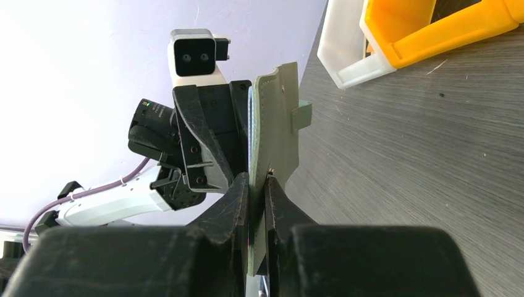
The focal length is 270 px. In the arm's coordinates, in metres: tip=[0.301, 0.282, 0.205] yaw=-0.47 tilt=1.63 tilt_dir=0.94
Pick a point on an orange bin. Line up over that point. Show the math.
Orange bin: at (413, 39)
Spot straight below the gripper: (500, 243)
Offset right in the picture ≈ 0.075 m, after correcting for the viewing angle (in raw pixels, the point is left of the landing spot)
Offset up in the picture ≈ 0.168 m
Picture right, in the arm's axes = (cos(yaw), sin(yaw)) = (cos(-0.47), sin(-0.47)) = (0.892, -0.453)
Picture up, in the arm's axes = (-sin(yaw), cos(yaw)) = (0.453, 0.892)
Move = offset right * picture right + offset up * picture up = 0.075 * (0.892, -0.453) + 0.168 * (0.453, 0.892) = (0.143, 0.116) m
New position = tip + move = (0.301, 0.282) + (0.143, 0.116) = (0.444, 0.398) m
Distance to move = sqrt(0.143^2 + 0.116^2) = 0.184 m
Already lined up (within 0.02 m)? 0.184 >= 0.02, so no
